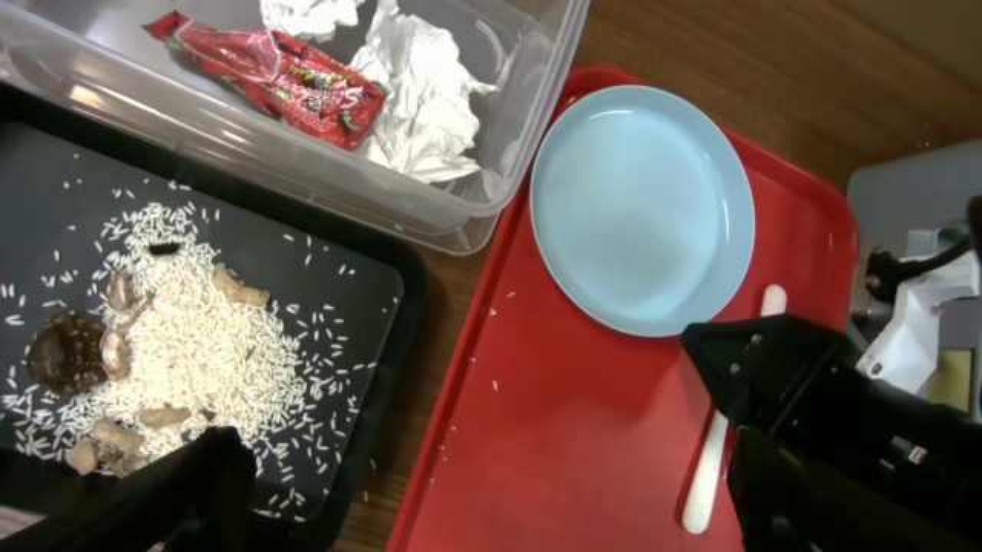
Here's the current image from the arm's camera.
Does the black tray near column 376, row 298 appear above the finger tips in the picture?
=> yes
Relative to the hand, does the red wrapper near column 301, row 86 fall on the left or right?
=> left
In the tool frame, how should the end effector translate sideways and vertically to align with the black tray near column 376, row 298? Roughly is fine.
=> 7 centimetres left, then 8 centimetres down
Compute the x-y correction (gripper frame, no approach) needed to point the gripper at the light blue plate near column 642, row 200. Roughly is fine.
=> 11 centimetres right, then 4 centimetres down
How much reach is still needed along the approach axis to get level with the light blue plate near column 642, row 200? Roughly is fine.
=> 30 centimetres
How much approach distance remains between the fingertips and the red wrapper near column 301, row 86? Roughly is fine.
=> 25 centimetres
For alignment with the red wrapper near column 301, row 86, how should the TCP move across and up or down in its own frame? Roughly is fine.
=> 12 centimetres left, then 4 centimetres up
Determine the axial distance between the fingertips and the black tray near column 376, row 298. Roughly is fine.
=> 21 centimetres
